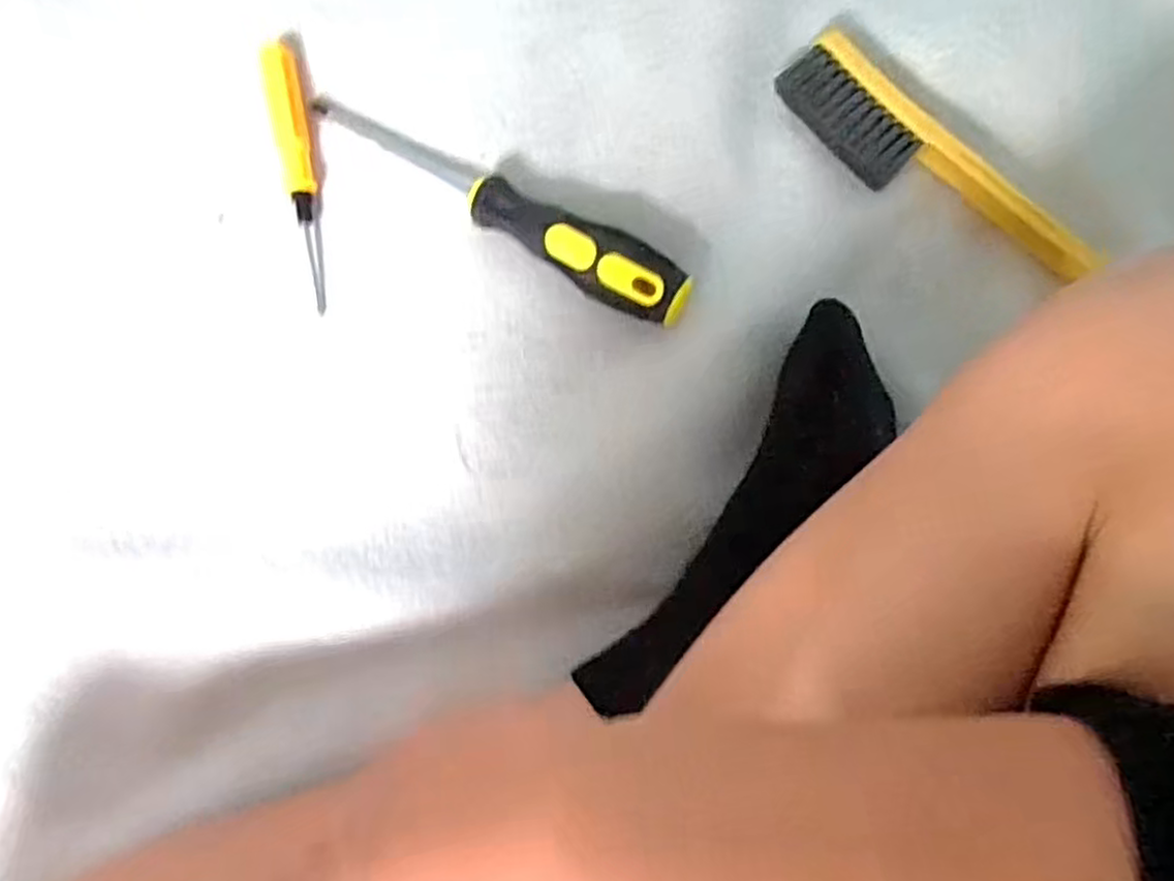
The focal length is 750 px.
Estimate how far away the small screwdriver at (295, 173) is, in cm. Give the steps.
Edge pixels: (271, 39), (325, 310)
Real size across the line of sight ~ 13.3 cm
Size in pixels = sqrt((325 - 271)**2 + (310 - 39)**2) = 276 px
Depth = focal length * real size / size in pixels = 750 * 13.3 / 276 = 36.1 cm
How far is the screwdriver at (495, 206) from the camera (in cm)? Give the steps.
Edge pixels: (313, 113), (687, 300)
Real size across the line of sight ~ 19.0 cm
Size in pixels = sqrt((687 - 313)**2 + (300 - 113)**2) = 418 px
Depth = focal length * real size / size in pixels = 750 * 19.0 / 418 = 34.1 cm
